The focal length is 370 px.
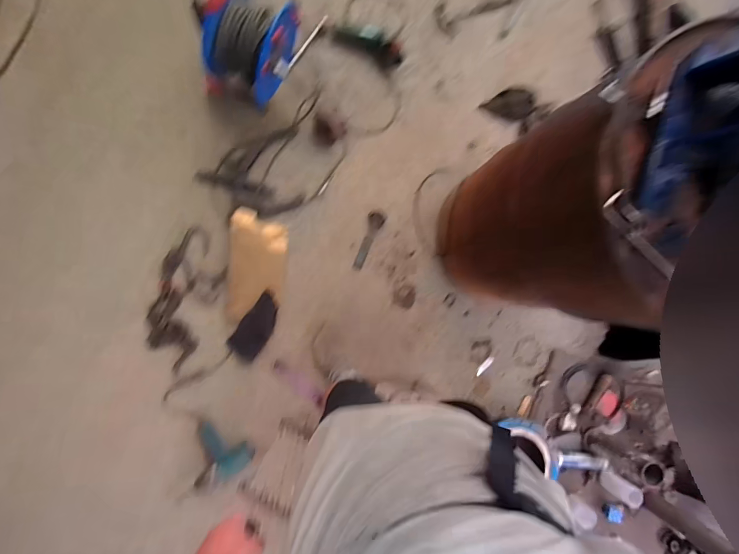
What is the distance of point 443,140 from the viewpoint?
152.4 cm

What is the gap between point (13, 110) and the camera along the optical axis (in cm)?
129.4

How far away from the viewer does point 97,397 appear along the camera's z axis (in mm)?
1409

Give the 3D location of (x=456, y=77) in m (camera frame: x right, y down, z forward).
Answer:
(0.365, -0.838, 1.547)

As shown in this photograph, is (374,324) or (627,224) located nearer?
(627,224)

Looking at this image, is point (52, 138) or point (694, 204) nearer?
point (694, 204)

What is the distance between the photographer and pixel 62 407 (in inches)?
54.91

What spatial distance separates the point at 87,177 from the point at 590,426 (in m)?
2.278

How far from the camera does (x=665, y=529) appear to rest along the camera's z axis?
1615mm

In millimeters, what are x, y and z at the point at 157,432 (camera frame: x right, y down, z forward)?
(-804, 592, 1400)

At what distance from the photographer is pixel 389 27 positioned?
1.469m

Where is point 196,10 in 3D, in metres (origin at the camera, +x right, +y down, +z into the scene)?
(-0.493, -0.759, 1.051)

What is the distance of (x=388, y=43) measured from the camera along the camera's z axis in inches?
57.42

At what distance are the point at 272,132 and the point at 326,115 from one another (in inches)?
8.63

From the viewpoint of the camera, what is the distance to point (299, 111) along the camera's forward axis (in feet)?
4.475

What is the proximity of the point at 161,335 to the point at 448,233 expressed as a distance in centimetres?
113.2

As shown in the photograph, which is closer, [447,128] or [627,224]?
[627,224]

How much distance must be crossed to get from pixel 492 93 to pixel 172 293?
1523 mm

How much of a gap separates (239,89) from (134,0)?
0.543m

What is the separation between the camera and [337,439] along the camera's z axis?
537 millimetres

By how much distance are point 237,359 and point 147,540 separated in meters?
0.709
